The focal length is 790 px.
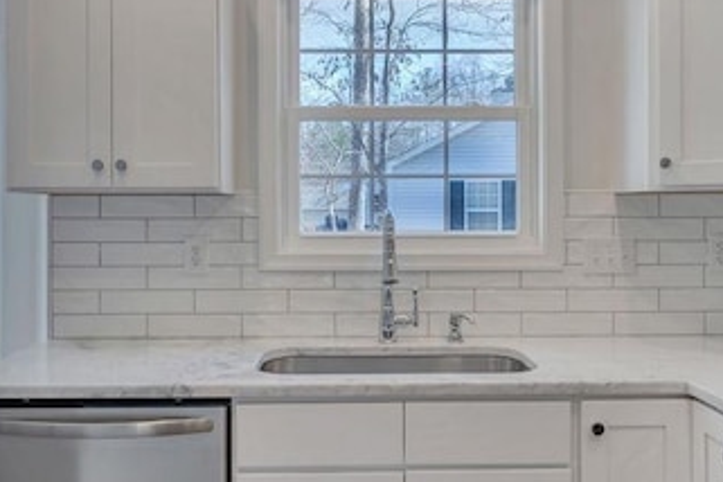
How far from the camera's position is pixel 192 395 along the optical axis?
77.5 inches

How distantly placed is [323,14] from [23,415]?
1547 mm

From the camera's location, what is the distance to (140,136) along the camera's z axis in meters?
2.28

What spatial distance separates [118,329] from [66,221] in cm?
39

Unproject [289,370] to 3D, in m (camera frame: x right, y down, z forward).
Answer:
(-0.22, 0.40, 2.49)

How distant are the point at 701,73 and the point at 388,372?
1.28 meters

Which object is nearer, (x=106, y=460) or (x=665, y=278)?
(x=106, y=460)

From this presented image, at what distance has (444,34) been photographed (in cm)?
269

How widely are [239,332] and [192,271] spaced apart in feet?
0.82

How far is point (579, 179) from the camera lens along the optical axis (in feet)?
8.49

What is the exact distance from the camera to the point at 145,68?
7.45 feet

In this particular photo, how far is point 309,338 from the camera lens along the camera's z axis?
258 cm

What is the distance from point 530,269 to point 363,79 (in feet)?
2.81

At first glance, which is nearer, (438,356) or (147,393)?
(147,393)

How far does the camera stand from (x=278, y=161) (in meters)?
2.60

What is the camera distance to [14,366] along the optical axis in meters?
2.20

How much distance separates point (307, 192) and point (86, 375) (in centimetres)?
96

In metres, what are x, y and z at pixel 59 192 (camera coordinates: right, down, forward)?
(-0.91, -0.15, 2.43)

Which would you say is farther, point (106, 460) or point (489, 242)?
point (489, 242)

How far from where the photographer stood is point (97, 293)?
259 centimetres

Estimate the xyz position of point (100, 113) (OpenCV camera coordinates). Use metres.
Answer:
(-0.75, -0.37, 2.28)
